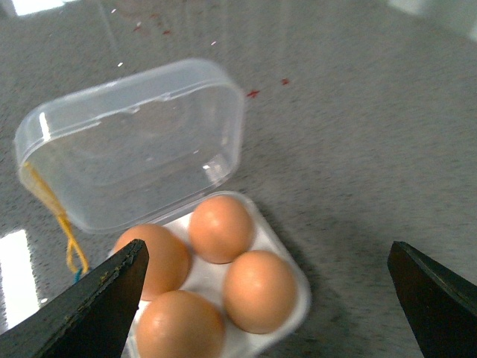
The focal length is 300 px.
[request] Report fingertip-to-egg @ [179, 324] range. Roughly is fine.
[reply] Approximately 65 millimeters
[request] Measure the sideways offset of the box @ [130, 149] from the jaws. Roughly is fine.
[reply] Left: 75 millimeters
[request] Advance the TCP 57 millimeters along its approach direction: would it remain short of the box?
[reply] Yep
